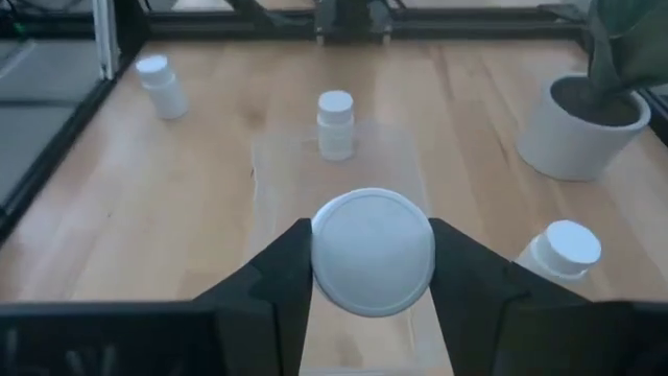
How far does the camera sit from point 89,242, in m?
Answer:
0.320 meters.
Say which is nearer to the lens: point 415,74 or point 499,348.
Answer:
Point 499,348.
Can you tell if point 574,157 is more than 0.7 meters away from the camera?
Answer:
No.
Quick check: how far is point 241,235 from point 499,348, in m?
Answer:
0.284 meters.
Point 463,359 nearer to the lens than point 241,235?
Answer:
Yes.
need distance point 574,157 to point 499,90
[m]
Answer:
0.162 meters.
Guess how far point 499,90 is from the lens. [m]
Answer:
0.460 meters.
